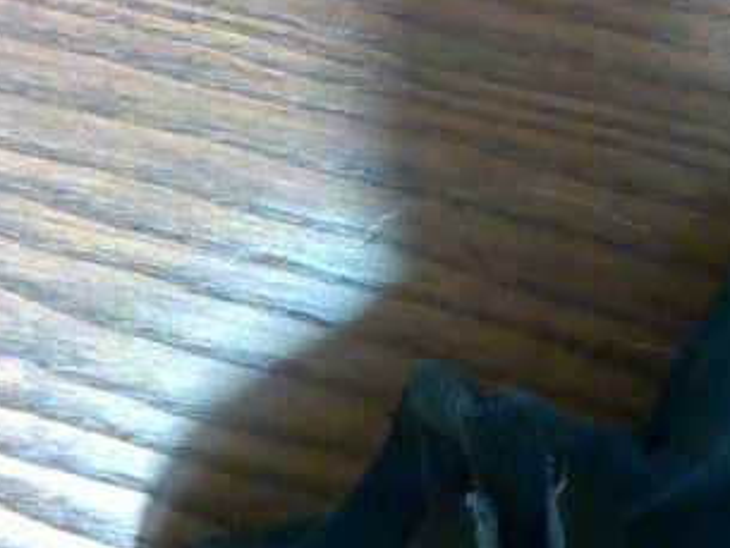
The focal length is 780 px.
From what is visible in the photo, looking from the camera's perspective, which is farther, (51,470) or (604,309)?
(51,470)

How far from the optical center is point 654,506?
134 millimetres

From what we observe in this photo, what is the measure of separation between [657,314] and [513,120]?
4.3 cm

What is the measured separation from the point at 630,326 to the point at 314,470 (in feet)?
0.21

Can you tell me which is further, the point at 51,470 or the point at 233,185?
the point at 51,470

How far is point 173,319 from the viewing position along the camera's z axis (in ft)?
0.50

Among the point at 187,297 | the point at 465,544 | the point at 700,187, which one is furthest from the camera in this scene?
the point at 187,297

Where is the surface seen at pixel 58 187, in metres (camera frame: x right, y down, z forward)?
(-0.053, -0.016, 0.151)

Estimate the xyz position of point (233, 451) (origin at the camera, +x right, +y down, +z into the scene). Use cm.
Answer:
(-2.4, 3.3, 15.7)

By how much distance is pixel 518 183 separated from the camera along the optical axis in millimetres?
133

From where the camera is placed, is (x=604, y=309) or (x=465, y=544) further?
(x=604, y=309)

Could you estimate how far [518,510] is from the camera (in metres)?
0.09

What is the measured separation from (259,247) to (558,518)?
85mm

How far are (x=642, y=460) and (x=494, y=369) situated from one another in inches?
1.22

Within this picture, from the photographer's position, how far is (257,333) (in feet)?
0.49

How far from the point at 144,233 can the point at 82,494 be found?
0.05 m

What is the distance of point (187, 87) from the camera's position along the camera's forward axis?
14.2 cm

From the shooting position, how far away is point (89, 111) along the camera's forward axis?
146 millimetres

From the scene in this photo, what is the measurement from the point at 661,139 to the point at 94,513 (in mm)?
129

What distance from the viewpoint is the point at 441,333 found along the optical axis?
14.3 cm

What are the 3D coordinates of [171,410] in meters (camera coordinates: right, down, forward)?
(-0.035, 0.025, 0.158)

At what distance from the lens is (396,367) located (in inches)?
5.77

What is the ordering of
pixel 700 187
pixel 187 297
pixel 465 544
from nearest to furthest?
pixel 465 544
pixel 700 187
pixel 187 297
